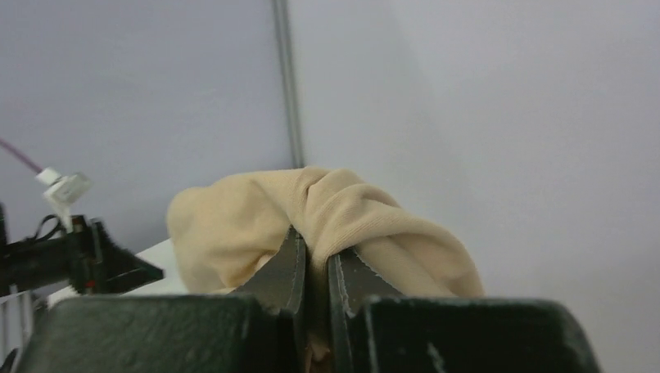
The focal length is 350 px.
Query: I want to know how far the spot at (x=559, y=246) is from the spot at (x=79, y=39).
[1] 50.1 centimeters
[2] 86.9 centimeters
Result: [2] 86.9 centimeters
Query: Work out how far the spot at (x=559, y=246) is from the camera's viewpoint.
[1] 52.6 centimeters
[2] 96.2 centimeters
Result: [1] 52.6 centimeters
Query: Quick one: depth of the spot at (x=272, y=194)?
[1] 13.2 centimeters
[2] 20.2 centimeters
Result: [1] 13.2 centimeters
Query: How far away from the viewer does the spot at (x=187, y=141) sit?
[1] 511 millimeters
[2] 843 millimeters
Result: [2] 843 millimeters
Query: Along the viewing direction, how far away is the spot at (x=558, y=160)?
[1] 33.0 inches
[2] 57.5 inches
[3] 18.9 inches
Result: [3] 18.9 inches
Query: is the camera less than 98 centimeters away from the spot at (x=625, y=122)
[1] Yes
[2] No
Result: [1] Yes
